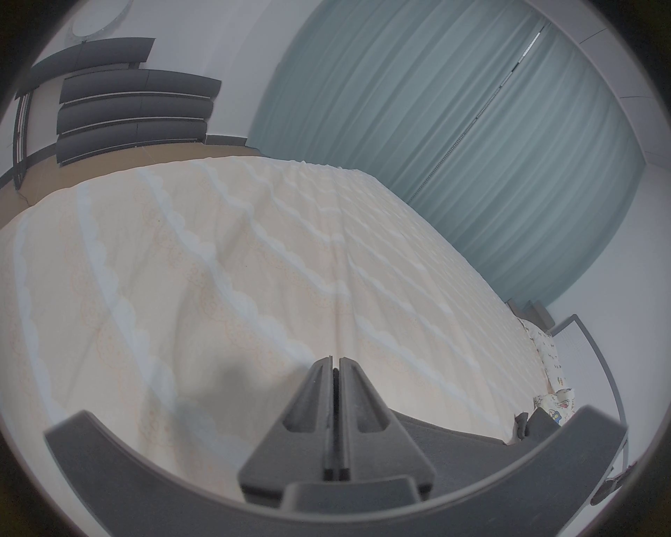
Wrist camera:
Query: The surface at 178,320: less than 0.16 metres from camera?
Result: yes
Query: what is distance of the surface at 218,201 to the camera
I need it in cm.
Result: Looks like 17.7 centimetres.
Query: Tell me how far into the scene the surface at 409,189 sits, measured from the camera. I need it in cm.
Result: 122.3 centimetres.
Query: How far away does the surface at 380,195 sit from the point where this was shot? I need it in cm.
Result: 71.6 centimetres from the camera.
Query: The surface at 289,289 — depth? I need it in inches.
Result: 6.3 inches or so.
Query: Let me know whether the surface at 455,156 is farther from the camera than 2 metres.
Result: no
